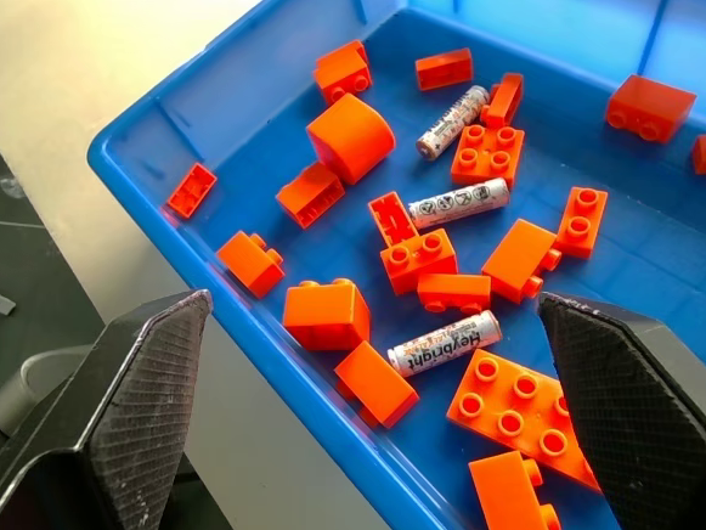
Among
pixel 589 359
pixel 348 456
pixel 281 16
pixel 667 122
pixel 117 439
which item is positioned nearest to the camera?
pixel 117 439

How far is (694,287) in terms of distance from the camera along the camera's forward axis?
0.604 ft

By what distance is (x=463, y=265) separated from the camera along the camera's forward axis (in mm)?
215

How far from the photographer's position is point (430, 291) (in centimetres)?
19.8

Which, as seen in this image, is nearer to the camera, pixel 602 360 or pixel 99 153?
pixel 602 360

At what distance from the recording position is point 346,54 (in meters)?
0.29

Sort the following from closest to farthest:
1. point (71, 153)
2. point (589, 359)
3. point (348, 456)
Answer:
point (589, 359) → point (348, 456) → point (71, 153)

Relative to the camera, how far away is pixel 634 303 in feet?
0.61

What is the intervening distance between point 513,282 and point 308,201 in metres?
0.11

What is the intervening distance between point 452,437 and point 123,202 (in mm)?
180

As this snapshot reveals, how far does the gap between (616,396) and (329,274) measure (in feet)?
0.55

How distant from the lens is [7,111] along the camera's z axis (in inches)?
16.45

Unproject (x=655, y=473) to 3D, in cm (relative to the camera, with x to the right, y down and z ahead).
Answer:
(4.1, 2.8, 6.5)

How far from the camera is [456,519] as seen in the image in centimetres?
16.8

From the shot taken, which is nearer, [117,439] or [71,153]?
[117,439]

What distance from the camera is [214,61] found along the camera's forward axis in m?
0.26

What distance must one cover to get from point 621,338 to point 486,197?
0.15m

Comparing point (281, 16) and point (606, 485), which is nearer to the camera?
point (606, 485)

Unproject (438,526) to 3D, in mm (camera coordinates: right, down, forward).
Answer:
(22, 68, 123)

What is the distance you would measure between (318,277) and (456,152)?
95mm

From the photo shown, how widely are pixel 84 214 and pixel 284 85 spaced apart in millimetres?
158

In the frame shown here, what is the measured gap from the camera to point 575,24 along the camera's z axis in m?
0.24

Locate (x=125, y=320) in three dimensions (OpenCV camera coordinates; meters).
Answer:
(-0.037, 0.009, 0.076)
